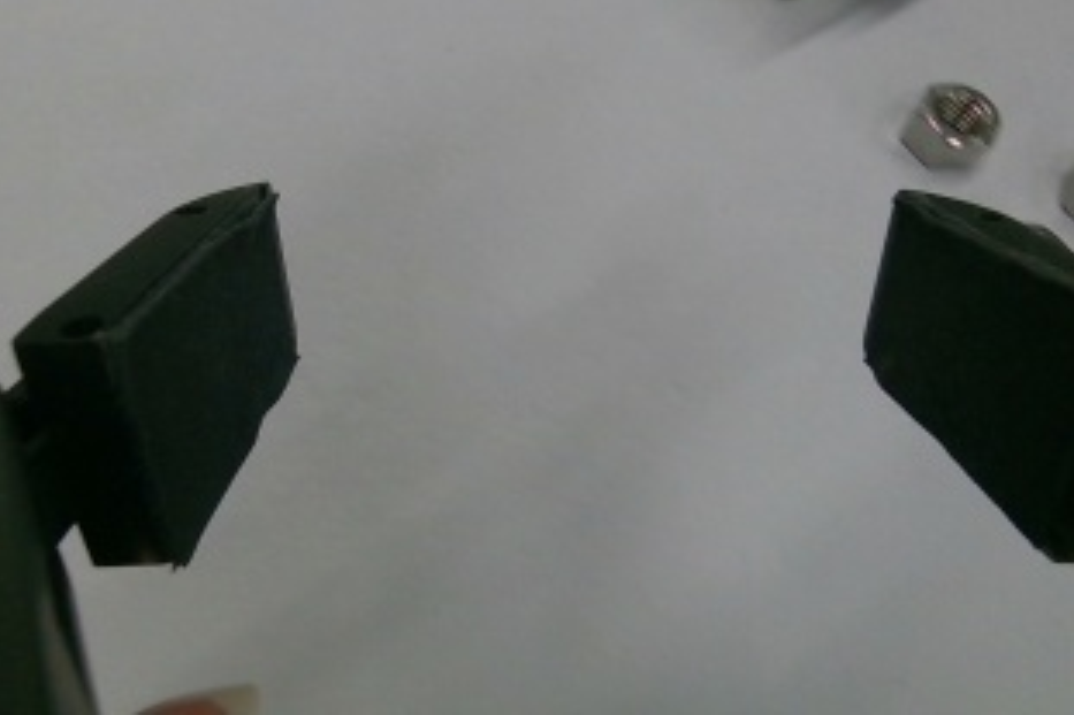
need width of the nut at (951,126)
Tell me briefly. I'd put it at 20 mm.
how far away is the nut at (951,126) from the camera in this shot
Tell me briefly. The depth is 203 mm.
